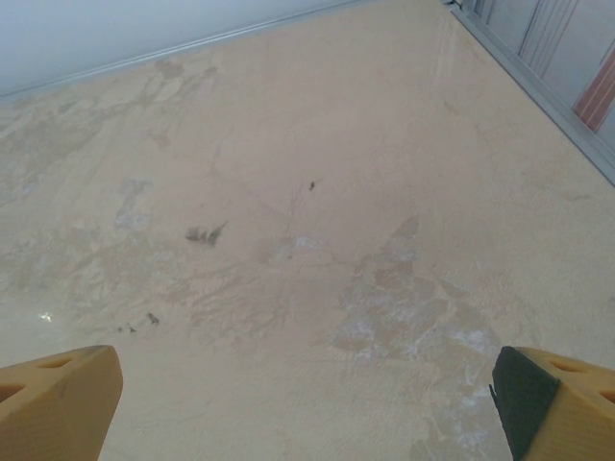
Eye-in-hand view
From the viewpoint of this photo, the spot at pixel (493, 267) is 26.7 centimetres away.
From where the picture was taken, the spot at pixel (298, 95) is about 39.0 centimetres away.
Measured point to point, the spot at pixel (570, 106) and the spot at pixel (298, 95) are 27.3 centimetres apart.
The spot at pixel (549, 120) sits 33.4 centimetres from the camera.
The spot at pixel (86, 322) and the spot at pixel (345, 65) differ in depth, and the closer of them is the spot at pixel (86, 322).
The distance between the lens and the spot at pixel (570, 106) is 37.5 centimetres.
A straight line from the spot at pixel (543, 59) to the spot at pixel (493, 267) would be 28.3 centimetres long.
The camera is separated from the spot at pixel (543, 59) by 40.7 centimetres.
